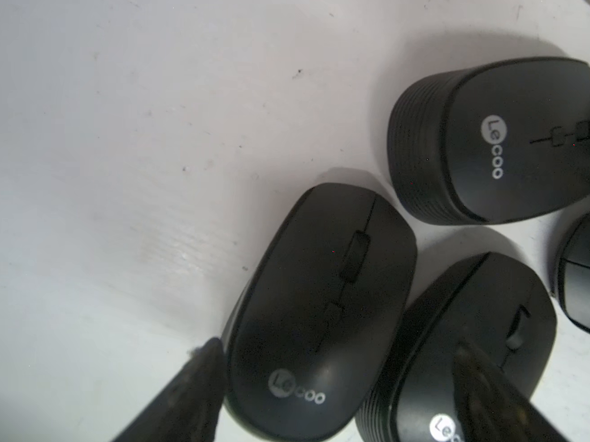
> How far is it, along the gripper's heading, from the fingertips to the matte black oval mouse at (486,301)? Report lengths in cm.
Approx. 2.4 centimetres.
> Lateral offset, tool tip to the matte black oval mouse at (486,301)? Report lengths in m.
0.059 metres to the right, more or less.
